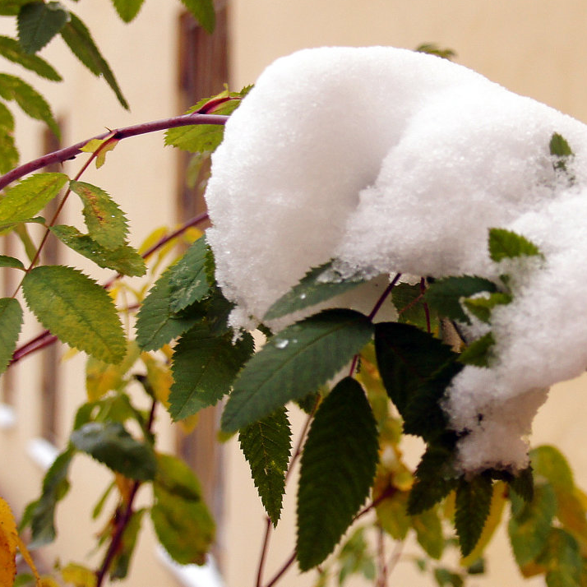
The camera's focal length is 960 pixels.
What depth would a depth sensor at the camera report for the snow clump on branch?
A: 184 centimeters
B: 90 centimeters
C: 22 centimeters
D: 45 centimeters
C: 22 centimeters
Could you tell me how far apart the snow clump on branch @ x=440, y=211 and the green leaf @ x=335, y=471 really are?
A: 6 centimeters
B: 3 centimeters
C: 12 centimeters
A: 6 centimeters
What's the camera's distance to the green leaf @ x=335, y=471?
A: 11 centimeters
B: 20 centimeters
B: 20 centimeters
